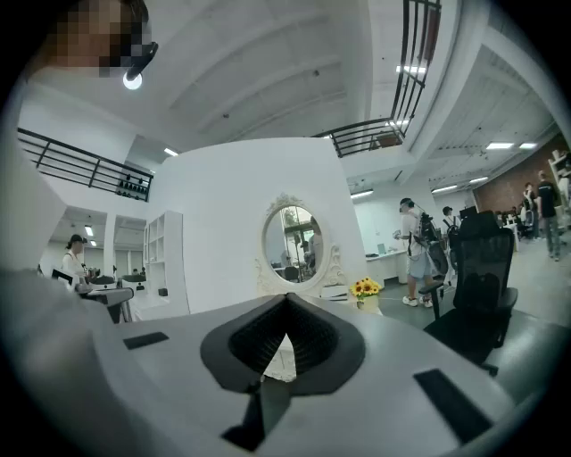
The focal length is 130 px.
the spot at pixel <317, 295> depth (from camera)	2.8 feet
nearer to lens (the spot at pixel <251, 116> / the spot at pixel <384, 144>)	the spot at pixel <384, 144>
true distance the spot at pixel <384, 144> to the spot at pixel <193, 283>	14.2 feet
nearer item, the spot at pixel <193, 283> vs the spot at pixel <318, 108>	the spot at pixel <193, 283>
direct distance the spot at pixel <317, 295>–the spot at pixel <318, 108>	17.4 feet
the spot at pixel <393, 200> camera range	10.9 feet
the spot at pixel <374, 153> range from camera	7.3 feet
